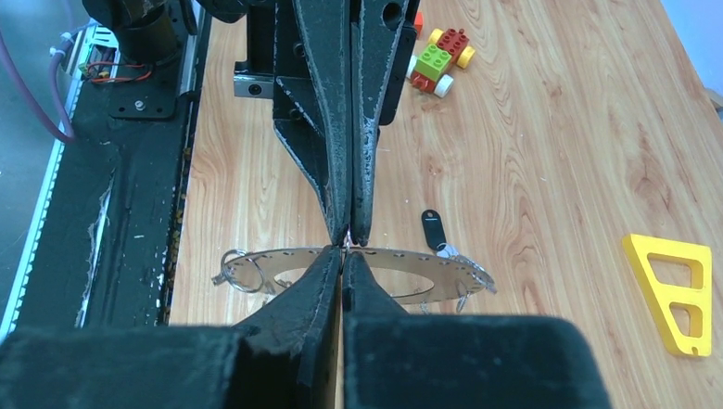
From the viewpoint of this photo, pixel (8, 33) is 46.9 cm away.
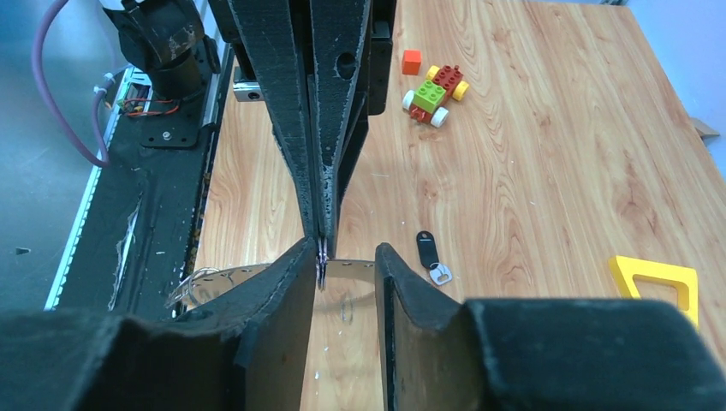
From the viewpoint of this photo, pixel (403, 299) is 8.4 cm away.
